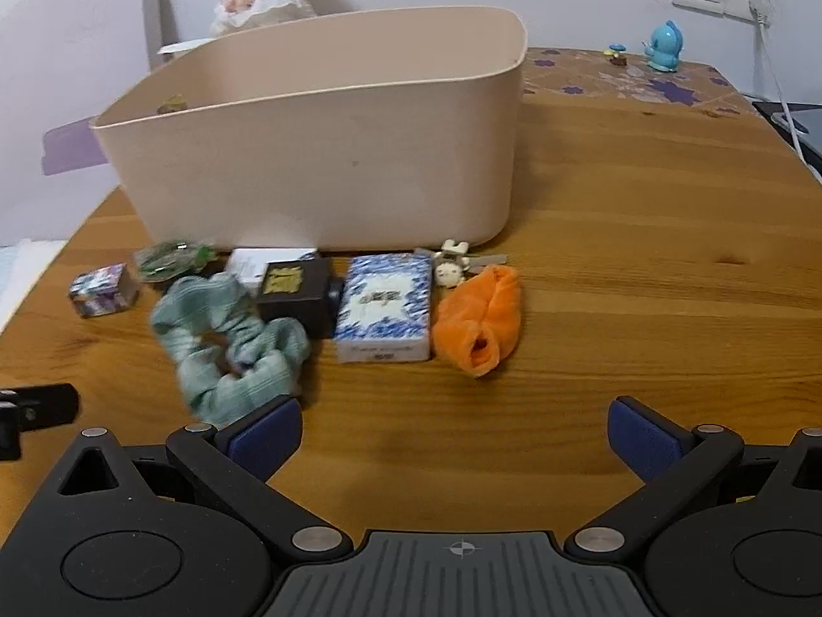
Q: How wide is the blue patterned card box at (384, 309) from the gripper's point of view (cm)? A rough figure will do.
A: 5
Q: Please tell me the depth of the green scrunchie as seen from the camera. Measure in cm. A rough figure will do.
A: 23
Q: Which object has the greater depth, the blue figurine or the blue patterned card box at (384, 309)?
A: blue figurine
